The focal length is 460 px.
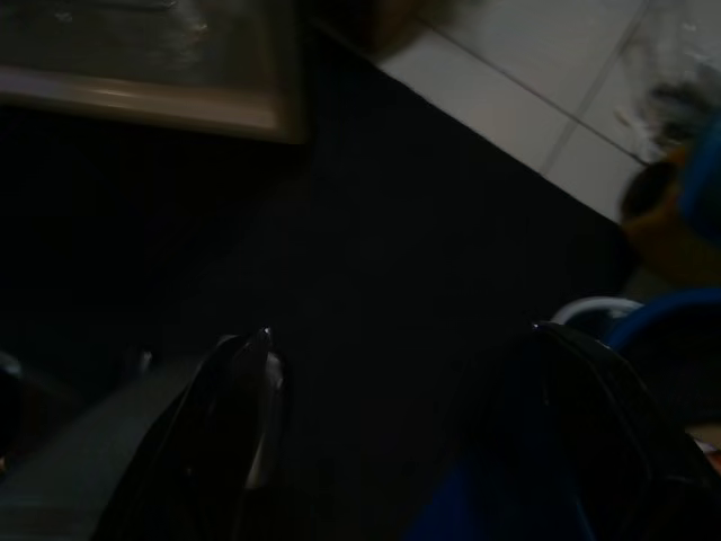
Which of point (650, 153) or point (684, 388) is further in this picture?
point (650, 153)

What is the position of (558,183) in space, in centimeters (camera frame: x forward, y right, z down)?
(70.6, 31.2, -12.4)

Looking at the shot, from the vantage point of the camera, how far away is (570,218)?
0.693 meters

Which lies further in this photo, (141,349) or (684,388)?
(141,349)

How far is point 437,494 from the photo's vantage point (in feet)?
1.990

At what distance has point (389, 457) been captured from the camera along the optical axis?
60.7cm

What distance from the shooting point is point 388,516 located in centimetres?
59.5

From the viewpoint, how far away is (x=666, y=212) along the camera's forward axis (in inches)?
23.31

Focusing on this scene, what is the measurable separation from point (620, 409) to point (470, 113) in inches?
27.74

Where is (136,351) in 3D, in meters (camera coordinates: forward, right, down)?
(0.597, -0.292, 0.117)

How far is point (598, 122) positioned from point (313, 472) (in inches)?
26.98

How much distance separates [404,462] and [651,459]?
0.592 meters

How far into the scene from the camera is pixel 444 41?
0.728 metres

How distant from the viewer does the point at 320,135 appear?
665mm

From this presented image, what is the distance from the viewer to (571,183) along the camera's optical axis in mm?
707

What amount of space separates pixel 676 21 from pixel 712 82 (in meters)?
0.129
